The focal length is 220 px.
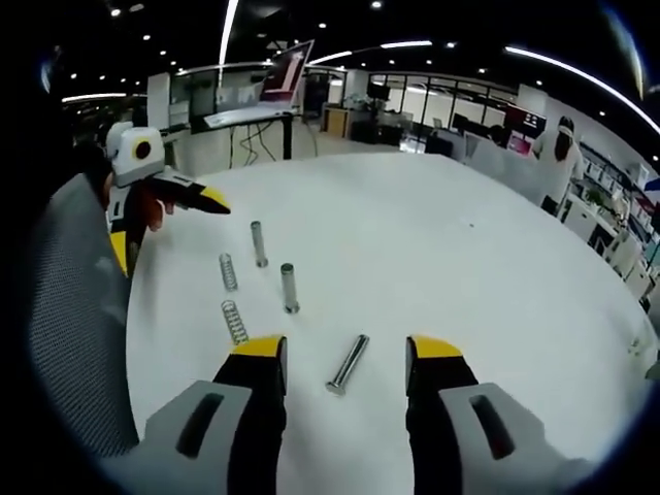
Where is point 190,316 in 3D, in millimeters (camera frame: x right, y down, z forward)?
(-160, 77, 188)

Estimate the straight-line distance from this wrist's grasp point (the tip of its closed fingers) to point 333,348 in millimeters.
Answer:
67

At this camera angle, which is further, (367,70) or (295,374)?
(367,70)

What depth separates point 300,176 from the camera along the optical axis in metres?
0.525

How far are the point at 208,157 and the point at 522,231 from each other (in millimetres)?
3593

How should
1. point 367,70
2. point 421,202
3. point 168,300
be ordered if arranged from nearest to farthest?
1. point 168,300
2. point 421,202
3. point 367,70

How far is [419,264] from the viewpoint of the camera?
288 millimetres

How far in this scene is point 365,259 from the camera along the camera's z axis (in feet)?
0.944

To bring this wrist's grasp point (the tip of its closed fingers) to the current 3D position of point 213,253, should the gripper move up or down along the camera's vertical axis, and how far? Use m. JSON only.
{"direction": "up", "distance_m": 0.051}

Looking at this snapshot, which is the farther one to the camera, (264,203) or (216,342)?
(264,203)

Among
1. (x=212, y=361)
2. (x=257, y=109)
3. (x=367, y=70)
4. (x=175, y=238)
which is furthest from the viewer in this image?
(x=367, y=70)

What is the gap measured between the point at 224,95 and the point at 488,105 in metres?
6.064

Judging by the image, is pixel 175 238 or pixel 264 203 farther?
pixel 264 203

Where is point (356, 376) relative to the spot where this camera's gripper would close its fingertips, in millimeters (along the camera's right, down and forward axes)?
(11, 50, 36)

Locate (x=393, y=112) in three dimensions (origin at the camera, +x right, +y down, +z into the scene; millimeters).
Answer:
(1323, -3173, 4428)

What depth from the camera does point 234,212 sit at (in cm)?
36.2

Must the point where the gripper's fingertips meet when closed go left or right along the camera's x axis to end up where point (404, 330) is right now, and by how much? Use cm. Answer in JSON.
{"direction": "right", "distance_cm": 6.3}

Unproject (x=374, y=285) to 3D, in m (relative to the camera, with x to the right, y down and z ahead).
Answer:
(0.043, 0.047, 0.252)

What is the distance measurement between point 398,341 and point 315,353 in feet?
0.264

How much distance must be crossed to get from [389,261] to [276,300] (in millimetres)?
154

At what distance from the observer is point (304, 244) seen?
303mm

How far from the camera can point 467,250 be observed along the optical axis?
327 millimetres

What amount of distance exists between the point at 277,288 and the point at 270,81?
0.805 metres

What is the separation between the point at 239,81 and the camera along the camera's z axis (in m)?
3.724

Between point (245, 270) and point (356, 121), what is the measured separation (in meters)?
4.909

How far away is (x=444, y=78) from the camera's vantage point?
3.620m

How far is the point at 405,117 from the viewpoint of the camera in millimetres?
4431
